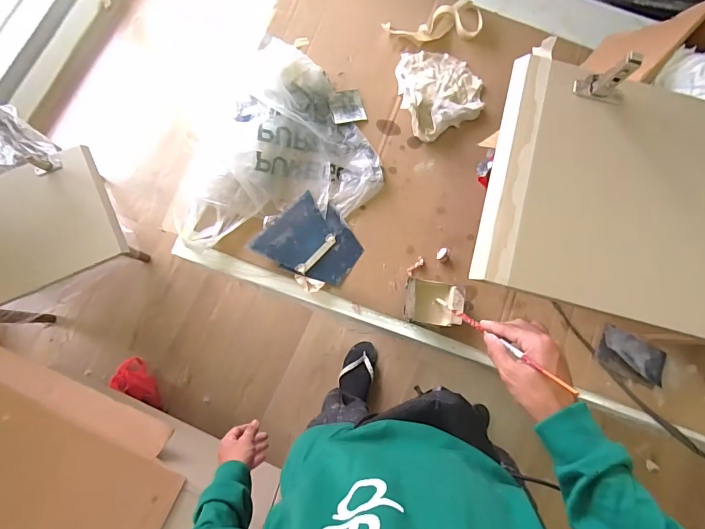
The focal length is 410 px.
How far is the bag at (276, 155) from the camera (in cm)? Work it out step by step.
Opposite edges: (319, 66), (189, 244)
Physical span ≈ 37.4 cm
Span in pixels = sqrt((319 - 189)^2 + (244 - 66)^2) = 220 px
Distance = focal length * physical span / span in pixels = 410 * 37.4 / 220 = 69.7 cm
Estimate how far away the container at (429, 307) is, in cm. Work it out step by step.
Opposite edges: (405, 298), (464, 308)
Physical span ≈ 9.8 cm
Span in pixels = sqrt((464 - 405)^2 + (308 - 298)^2) = 60 px
Distance = focal length * physical span / span in pixels = 410 * 9.8 / 60 = 67.0 cm
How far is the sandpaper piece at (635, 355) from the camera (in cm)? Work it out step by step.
Opposite edges: (599, 342), (663, 371)
Physical span ≈ 11.7 cm
Span in pixels = sqrt((663 - 599)^2 + (371 - 342)^2) = 70 px
Distance = focal length * physical span / span in pixels = 410 * 11.7 / 70 = 68.5 cm
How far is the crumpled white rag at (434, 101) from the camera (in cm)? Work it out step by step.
Opposite edges: (430, 51), (430, 142)
Physical span ≈ 16.3 cm
Span in pixels = 142 - 51 = 91 px
Distance = focal length * physical span / span in pixels = 410 * 16.3 / 91 = 73.4 cm
